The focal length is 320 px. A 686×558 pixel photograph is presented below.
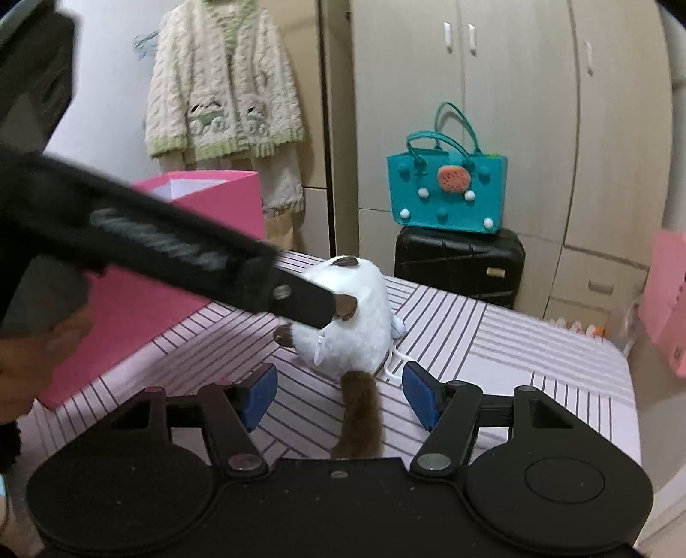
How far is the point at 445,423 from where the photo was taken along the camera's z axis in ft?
0.24

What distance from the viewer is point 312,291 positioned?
0.447ft

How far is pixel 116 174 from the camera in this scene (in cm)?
115.9

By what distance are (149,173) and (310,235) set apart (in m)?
0.89

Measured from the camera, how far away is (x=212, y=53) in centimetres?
74.9

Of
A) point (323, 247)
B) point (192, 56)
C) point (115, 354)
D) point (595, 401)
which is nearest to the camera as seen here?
point (595, 401)

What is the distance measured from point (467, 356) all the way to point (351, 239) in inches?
42.84

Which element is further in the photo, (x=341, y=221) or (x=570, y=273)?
(x=341, y=221)

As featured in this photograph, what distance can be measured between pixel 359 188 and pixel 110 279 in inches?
37.48

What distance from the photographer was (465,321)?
262 mm

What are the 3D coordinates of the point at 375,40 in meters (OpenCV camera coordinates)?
(0.120, -0.818, 0.760)

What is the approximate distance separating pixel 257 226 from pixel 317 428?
0.23m

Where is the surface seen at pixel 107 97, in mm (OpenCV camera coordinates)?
(-1056, -923, 950)

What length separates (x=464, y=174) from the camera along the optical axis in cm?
69.1

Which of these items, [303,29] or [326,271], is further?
[303,29]

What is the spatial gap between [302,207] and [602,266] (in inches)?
46.67

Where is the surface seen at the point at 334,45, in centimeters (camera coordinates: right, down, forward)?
(-1.4, -97.2, 94.1)

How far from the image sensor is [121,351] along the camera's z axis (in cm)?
22.0

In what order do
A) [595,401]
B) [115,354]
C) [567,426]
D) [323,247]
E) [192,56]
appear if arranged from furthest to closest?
[323,247], [192,56], [115,354], [595,401], [567,426]

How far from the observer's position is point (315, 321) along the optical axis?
0.14 meters

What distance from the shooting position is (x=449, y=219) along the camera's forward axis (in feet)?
2.59

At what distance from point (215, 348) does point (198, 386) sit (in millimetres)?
42

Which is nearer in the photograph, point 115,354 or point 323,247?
point 115,354
